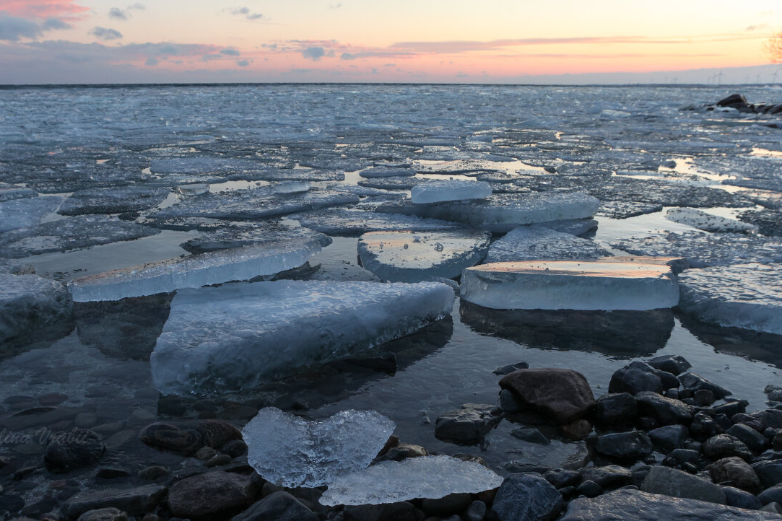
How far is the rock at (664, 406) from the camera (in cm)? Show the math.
Edges: (634, 397), (693, 416)
Actual size: about 14.7 cm
Size in pixels = sqrt((693 - 634)^2 + (416 - 397)^2) = 62 px
Focal length: about 570 px
Distance from the camera = focal length * actual size / size in pixels = 570 * 14.7 / 62 = 135.1 cm
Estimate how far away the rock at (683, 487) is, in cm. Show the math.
Edges: (643, 481), (725, 495)
Actual size: about 15.5 cm
Size in pixels = sqrt((725 - 643)^2 + (495 - 481)^2) = 83 px
Distance from the camera = focal length * actual size / size in pixels = 570 * 15.5 / 83 = 106.4 cm
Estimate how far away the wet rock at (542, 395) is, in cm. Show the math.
Edges: (509, 372), (587, 414)
Actual size: about 21.6 cm
Size in pixels = sqrt((587 - 509)^2 + (414 - 372)^2) = 89 px
Distance from the camera = focal length * actual size / size in pixels = 570 * 21.6 / 89 = 138.3 cm
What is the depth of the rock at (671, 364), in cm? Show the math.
Edges: (649, 365), (691, 365)
Actual size: about 11.7 cm
Size in pixels = 691 - 649 = 42 px
Distance from the camera = focal length * actual size / size in pixels = 570 * 11.7 / 42 = 158.8 cm
